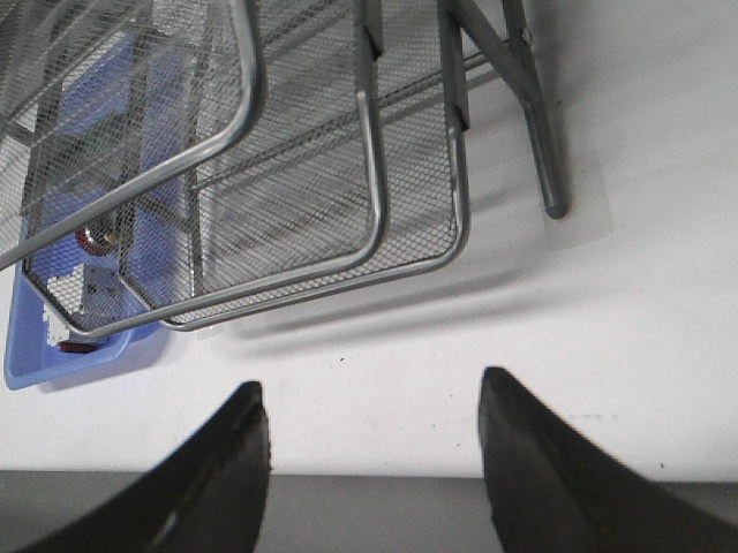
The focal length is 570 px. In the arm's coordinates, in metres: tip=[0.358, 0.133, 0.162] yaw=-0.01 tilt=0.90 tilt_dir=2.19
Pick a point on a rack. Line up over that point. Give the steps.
Rack: at (369, 173)
Spot straight below the gripper: (611, 435)
Offset right in the image ≈ -0.034 m
Offset up in the image ≈ 0.086 m
Image right, in the arm's axes = (cos(yaw), sin(yaw)) = (cos(-0.01), sin(-0.01)) = (1.000, -0.010)
Image up, in the arm's axes = (-sin(yaw), cos(yaw)) = (0.010, 1.000)
Move = offset right × image right + offset up × image up = -0.034 × (1.000, -0.010) + 0.086 × (0.010, 1.000) = (-0.033, 0.086) m
Goal = tip + move = (0.358, 0.133) + (-0.033, 0.086) = (0.325, 0.219) m
Length of the move = √((-0.033)² + 0.086²) = 0.092 m
Lined up before the move (within 0.02 m)? 0.092 ≥ 0.02, so no
